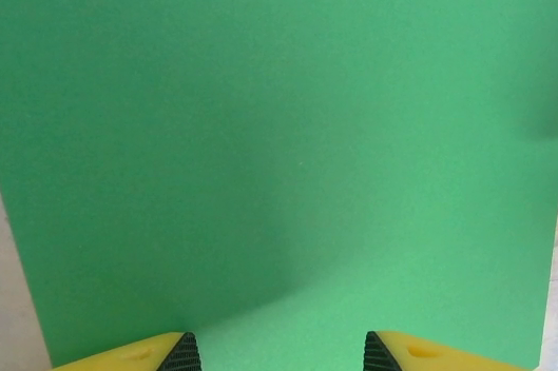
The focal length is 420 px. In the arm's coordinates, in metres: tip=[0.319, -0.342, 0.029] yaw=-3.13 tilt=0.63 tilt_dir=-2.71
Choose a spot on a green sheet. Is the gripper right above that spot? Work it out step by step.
Green sheet: at (279, 151)
Where the gripper would land: (249, 327)
Offset right in the picture: about 0.008 m
Offset up in the picture: about 0.044 m
Picture right, in the arm's axes = (cos(yaw), sin(yaw)) = (cos(-3.13), sin(-3.13)) = (-1.000, -0.012)
Picture up, in the arm's axes = (-sin(yaw), cos(yaw)) = (0.012, -1.000)
Move = offset right * picture right + offset up * picture up = 0.008 * (-1.000, -0.012) + 0.044 * (0.012, -1.000) = (-0.007, -0.044) m
New position = tip + move = (0.319, -0.342) + (-0.007, -0.044) = (0.312, -0.386) m
Length of the move = sqrt((-0.007)^2 + (-0.044)^2) = 0.045 m
Lined up (within 0.02 m)? 0.045 >= 0.02, so no
